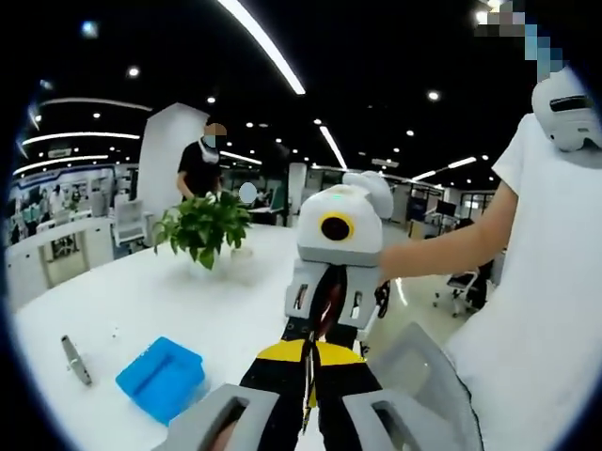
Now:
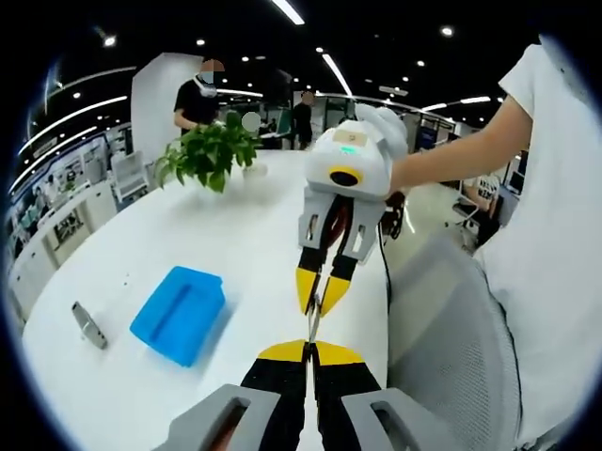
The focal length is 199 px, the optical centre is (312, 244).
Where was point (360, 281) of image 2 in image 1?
hidden
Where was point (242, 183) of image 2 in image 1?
[230, 263]
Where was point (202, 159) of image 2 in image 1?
[194, 235]
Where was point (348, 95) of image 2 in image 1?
[343, 168]
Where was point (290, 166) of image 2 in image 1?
[280, 245]
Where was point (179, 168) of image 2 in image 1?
[173, 238]
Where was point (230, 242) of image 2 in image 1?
[214, 322]
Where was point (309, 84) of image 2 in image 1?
[307, 156]
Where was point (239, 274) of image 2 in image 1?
[219, 354]
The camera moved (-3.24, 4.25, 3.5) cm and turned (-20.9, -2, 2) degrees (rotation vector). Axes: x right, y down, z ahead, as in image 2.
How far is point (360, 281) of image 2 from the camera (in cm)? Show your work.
In image 1: hidden, so can't triangulate
Depth ~ 40.2 cm
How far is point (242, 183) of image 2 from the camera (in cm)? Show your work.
In image 1: (230, 263)
Lens distortion: small
Corrected for the turn = (230, 263) rotated by (20.9, 2, -2) degrees = (235, 192)
Shift in y = 192 - 183 = 9 px, too small to triangulate
Depth ~ 85.2 cm
